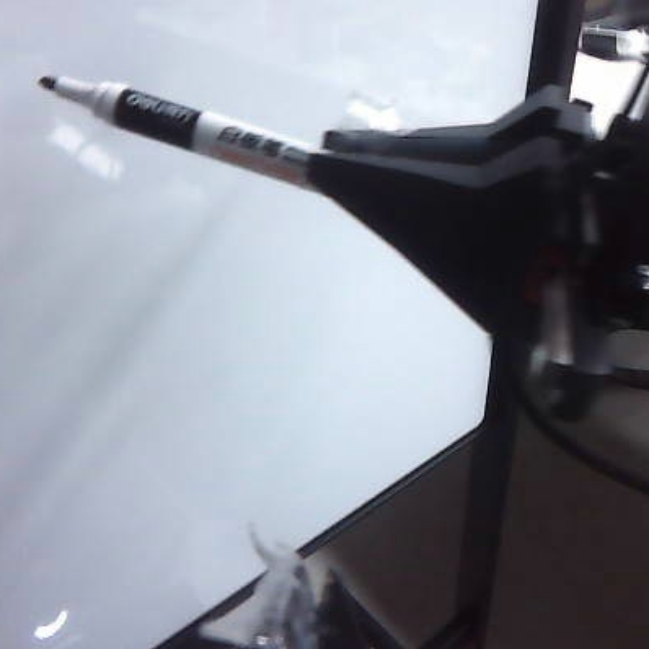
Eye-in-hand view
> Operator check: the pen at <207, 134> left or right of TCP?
left
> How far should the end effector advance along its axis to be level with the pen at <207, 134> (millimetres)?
171
